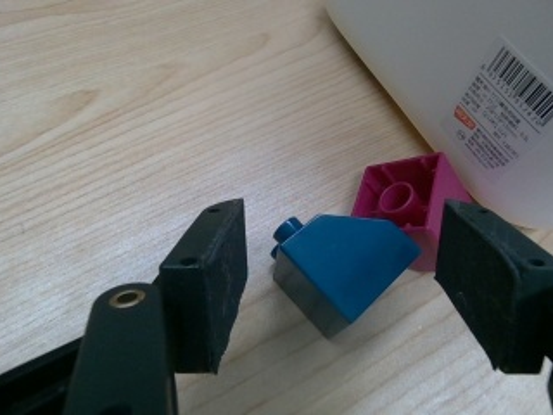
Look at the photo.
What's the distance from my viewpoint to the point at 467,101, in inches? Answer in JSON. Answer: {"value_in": 4.7}
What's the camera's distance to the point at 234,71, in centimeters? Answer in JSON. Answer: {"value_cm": 17.3}
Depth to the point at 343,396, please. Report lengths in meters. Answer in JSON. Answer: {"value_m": 0.117}
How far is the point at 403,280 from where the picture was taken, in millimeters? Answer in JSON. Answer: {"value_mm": 135}
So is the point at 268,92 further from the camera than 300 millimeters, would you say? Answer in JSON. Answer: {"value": false}
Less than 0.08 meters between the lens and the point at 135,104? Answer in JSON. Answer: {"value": false}
